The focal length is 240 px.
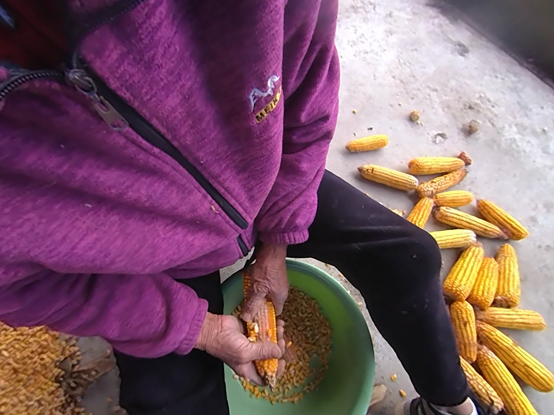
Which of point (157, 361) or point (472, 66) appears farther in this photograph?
point (472, 66)

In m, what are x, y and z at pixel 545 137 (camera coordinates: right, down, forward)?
(0.926, -0.242, 0.842)

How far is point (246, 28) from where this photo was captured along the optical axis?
0.140 m

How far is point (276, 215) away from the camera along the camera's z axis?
0.357 metres

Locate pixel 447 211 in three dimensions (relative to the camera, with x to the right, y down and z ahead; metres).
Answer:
(0.476, 0.013, 0.680)

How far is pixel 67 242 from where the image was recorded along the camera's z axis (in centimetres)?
16.0

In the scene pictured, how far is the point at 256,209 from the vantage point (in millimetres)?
262

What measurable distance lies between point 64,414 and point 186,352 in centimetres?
44.1

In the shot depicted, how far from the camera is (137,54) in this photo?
126 millimetres

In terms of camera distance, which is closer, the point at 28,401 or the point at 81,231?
the point at 81,231

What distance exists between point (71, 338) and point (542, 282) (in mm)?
1214

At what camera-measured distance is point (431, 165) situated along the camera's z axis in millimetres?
729

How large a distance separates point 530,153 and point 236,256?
1.035 m

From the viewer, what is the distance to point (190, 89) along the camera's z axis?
156 mm

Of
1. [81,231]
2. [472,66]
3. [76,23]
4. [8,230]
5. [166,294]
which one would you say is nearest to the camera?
[76,23]

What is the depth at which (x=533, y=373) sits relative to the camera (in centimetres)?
53.0

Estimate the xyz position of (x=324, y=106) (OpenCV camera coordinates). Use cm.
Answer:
(5.6, -11.9, 28.6)

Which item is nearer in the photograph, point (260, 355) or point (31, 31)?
point (31, 31)

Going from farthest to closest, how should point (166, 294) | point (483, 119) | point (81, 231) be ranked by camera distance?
point (483, 119) → point (166, 294) → point (81, 231)

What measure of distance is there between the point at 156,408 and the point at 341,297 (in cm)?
36.1

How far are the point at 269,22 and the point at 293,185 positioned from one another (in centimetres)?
21.7

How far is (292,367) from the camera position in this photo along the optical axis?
0.555m

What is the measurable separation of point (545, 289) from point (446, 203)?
1.057 ft
